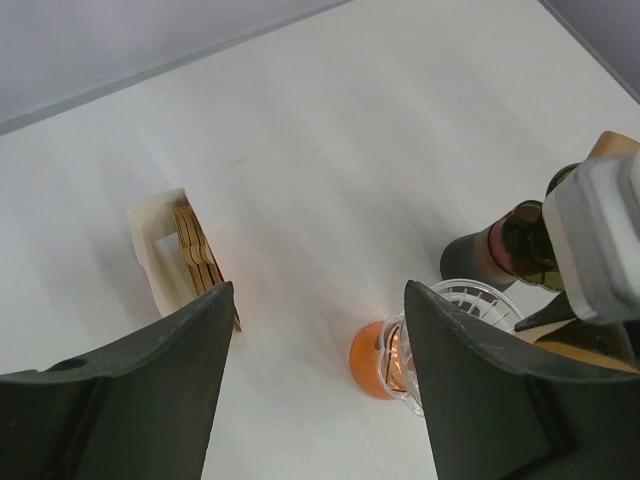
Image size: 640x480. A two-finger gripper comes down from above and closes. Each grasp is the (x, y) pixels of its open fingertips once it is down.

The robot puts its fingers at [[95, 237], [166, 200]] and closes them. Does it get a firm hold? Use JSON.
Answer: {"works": false, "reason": "finger_hits_object"}

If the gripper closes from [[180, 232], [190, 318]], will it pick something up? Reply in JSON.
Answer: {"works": false, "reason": "finger_hits_object"}

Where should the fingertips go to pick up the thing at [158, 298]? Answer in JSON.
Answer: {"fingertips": [[132, 267], [216, 234]]}

